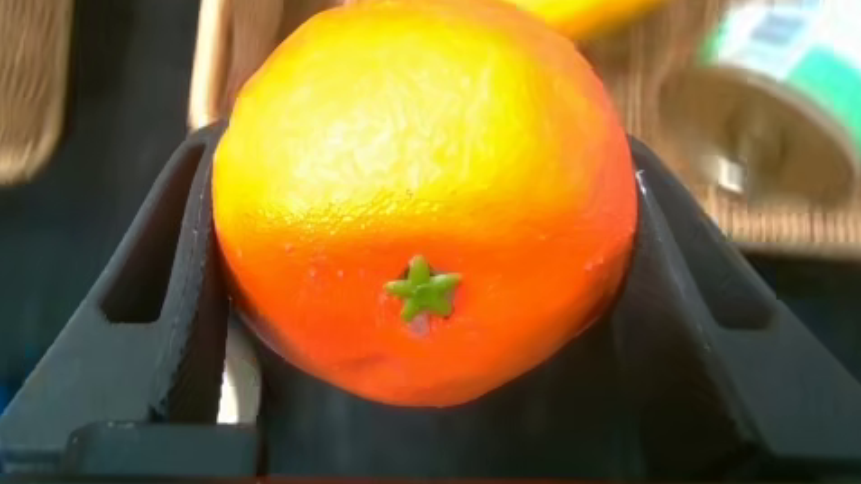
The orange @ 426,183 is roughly 2.8 inches across.
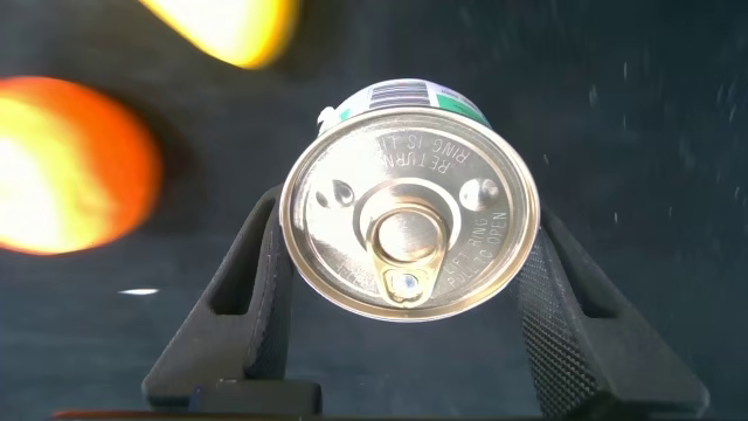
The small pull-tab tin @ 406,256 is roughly 0.9 inches across.
